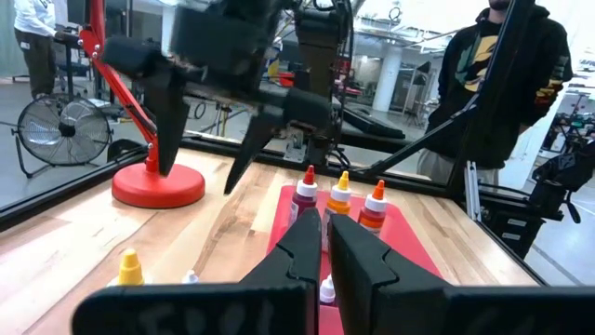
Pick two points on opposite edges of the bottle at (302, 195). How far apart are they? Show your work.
Actual size: about 3.2 cm
Opposite edges: (293, 195), (315, 197)
Size in pixels = sqrt((315 - 293)^2 + (197 - 195)^2) = 22 px
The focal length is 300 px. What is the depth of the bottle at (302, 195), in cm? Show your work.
Depth = focal length * actual size / size in pixels = 300 * 3.2 / 22 = 43.6 cm
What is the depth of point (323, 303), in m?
0.329
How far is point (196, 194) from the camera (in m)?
0.544
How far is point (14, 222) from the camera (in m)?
0.388
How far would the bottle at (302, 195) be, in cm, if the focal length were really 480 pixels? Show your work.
Depth = focal length * actual size / size in pixels = 480 * 3.2 / 22 = 69.8 cm
